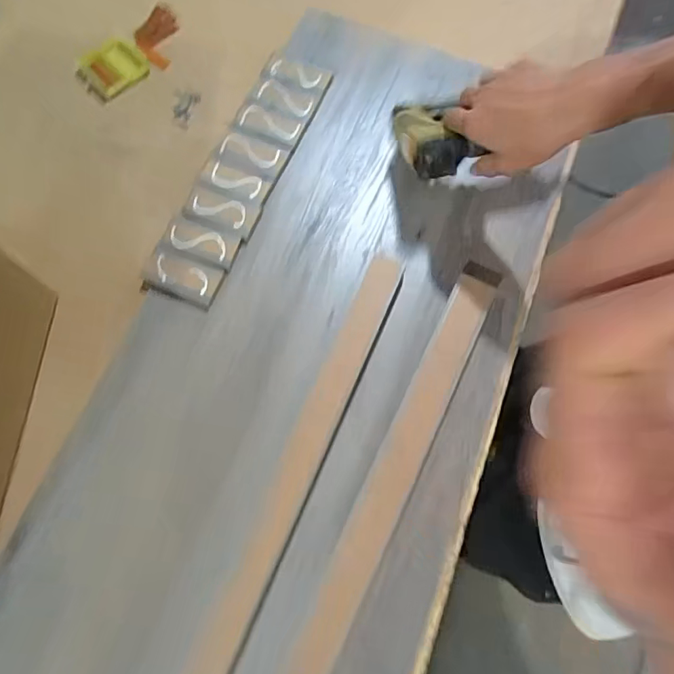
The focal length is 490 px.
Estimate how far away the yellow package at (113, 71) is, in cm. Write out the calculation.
Opposite edges: (85, 86), (140, 50)
Actual size ~ 8.1 cm
Size in pixels = sqrt((140 - 85)**2 + (86 - 50)**2) = 66 px
Depth = focal length * actual size / size in pixels = 490 * 8.1 / 66 = 60.1 cm
